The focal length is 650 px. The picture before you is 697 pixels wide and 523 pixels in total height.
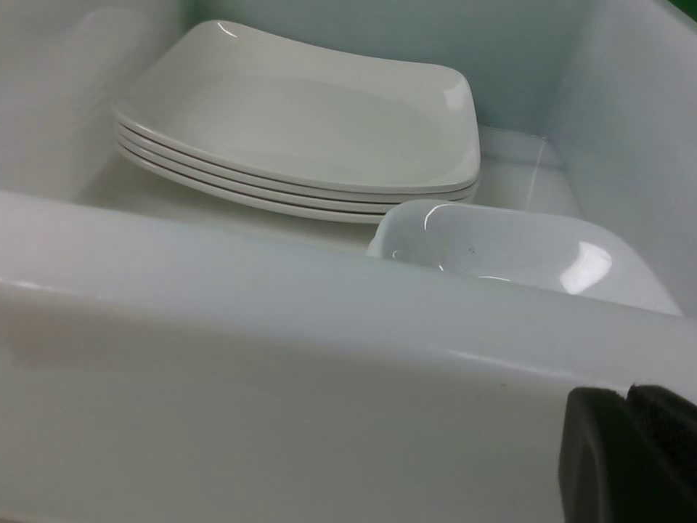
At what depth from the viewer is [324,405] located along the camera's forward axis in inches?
5.94

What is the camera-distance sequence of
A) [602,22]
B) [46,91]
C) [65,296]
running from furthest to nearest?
[602,22] > [46,91] > [65,296]

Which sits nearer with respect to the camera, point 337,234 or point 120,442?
point 120,442

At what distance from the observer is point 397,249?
0.30m

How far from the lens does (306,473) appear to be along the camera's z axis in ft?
0.55

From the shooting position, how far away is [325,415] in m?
0.15

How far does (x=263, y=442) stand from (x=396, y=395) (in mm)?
39

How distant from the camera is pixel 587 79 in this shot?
0.52 meters

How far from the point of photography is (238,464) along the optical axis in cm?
17.0

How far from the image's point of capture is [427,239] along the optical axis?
31.5 cm

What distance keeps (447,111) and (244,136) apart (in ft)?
0.56

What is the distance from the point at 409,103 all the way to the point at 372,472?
43.3cm

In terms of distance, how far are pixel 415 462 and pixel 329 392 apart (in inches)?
1.21

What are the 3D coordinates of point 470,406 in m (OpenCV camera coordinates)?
(0.027, 0.032, 0.145)

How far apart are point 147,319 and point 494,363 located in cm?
7.5

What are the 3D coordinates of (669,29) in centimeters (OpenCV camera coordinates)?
(20.0, -14.5, 40.9)

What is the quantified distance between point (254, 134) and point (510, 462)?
380 millimetres

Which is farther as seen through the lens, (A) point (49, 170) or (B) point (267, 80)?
(B) point (267, 80)

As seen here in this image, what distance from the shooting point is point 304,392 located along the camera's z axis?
0.15m

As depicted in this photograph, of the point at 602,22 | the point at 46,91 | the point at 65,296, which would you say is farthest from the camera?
the point at 602,22

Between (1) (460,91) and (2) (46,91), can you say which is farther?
(1) (460,91)

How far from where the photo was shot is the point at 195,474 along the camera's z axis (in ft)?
0.58

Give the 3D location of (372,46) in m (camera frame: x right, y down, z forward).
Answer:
(0.021, -0.190, 0.582)
